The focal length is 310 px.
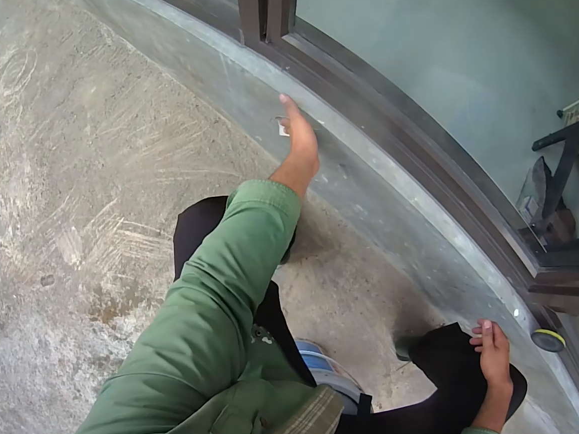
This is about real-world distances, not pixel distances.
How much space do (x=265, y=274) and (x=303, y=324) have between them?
1.964ft

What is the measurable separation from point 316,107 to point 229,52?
8.08 inches

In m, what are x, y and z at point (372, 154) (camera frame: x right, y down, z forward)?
(0.143, -0.107, 0.510)

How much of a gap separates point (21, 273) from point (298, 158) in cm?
113.8

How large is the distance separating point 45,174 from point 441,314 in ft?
5.108

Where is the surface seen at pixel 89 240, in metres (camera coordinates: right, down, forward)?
(-0.675, 0.082, 0.889)

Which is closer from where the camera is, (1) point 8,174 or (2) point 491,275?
(2) point 491,275

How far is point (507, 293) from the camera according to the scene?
50.4cm

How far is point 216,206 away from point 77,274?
773 millimetres

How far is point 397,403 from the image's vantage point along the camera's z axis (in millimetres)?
910

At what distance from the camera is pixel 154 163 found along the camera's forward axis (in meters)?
0.949

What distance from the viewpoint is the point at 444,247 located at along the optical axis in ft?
1.772

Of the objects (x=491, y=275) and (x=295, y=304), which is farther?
(x=295, y=304)

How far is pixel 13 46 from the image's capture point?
938 mm

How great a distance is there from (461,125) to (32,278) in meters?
1.627

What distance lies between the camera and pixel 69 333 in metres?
0.826

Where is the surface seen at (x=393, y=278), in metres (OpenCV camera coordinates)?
(0.342, 0.200, 0.959)

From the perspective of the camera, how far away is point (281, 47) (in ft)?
1.559

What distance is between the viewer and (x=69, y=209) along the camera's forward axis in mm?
895

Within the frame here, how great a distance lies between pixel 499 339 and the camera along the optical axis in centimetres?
45.8
